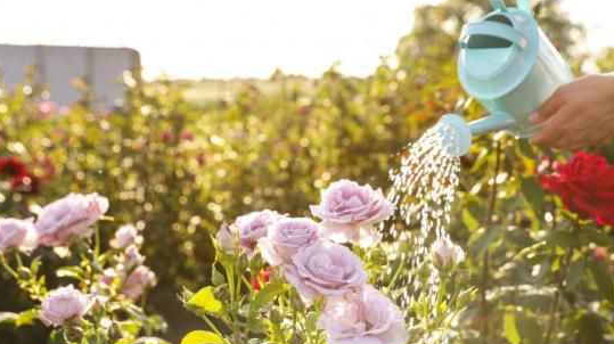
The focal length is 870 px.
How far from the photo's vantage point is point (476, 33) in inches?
51.9

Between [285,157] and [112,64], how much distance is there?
3.12 m

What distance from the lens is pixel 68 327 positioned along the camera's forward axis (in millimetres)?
1281

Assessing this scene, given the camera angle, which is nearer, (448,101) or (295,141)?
(448,101)

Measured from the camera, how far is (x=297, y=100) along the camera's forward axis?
12.3 feet

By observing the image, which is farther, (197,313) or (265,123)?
(265,123)

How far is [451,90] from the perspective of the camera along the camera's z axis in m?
2.48

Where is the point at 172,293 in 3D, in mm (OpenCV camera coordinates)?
(-504, 456, 3314)

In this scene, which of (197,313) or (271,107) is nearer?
(197,313)

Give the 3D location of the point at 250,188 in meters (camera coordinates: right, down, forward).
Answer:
(-0.22, 0.06, 3.41)

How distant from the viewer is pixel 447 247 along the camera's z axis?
1.09 metres

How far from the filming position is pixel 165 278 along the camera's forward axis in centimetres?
336

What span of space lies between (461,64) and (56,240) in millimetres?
732

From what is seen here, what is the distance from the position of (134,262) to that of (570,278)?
2.72ft

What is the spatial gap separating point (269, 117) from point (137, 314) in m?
2.27

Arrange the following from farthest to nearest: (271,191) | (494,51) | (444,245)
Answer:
(271,191) → (494,51) → (444,245)

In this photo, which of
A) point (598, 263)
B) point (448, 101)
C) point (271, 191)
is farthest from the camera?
point (271, 191)

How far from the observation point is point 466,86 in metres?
1.36

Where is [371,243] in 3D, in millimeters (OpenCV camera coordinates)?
(81, 89, 1083)

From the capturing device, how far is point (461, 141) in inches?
48.1

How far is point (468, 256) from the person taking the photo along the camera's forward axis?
68.0 inches

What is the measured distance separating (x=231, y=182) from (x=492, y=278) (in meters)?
1.58

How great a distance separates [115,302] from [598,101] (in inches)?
35.0
